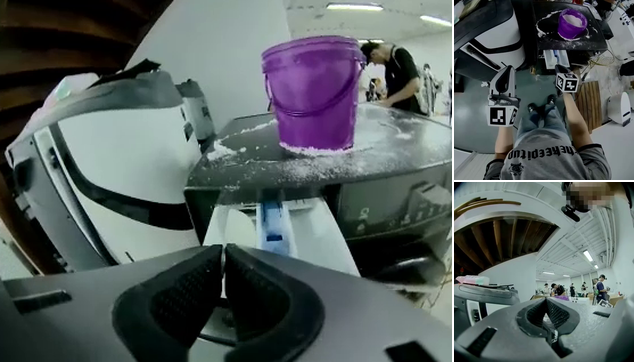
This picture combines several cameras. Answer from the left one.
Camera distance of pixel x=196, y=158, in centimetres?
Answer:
Pixel x=196, y=158 sits about 65.1 cm away.
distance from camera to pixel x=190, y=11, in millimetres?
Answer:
Its depth is about 1071 mm.
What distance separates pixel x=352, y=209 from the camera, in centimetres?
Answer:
The camera is 19.2 cm from pixel x=352, y=209.
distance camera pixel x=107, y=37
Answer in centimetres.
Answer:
About 88.6 cm from the camera.
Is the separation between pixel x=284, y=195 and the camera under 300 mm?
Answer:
yes
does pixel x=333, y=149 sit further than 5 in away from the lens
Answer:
yes
